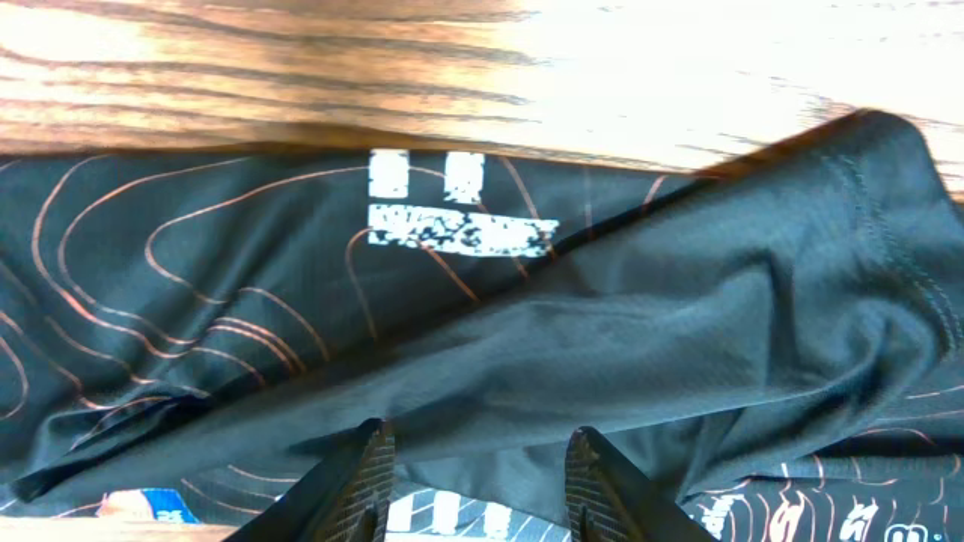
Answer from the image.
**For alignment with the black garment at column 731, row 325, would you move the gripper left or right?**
From what I can see, right.

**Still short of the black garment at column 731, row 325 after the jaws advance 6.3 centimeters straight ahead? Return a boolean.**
False

